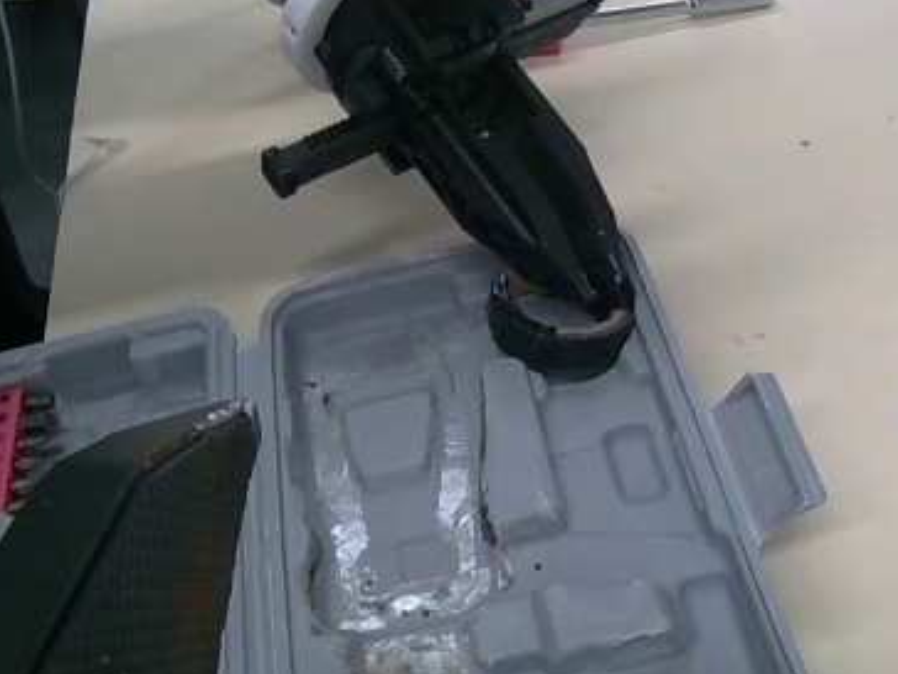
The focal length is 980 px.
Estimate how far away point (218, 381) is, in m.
0.29
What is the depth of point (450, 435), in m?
0.28
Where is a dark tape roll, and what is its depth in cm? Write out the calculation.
Position in the image: (563, 351)
Endpoints: (489, 313), (619, 352)
Size in the image = sqrt((619 - 489)^2 + (352 - 313)^2) = 136 px
Actual size: about 4.0 cm
Depth = focal length * actual size / size in the image = 980 * 4.0 / 136 = 28.8 cm
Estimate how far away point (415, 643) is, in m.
0.24
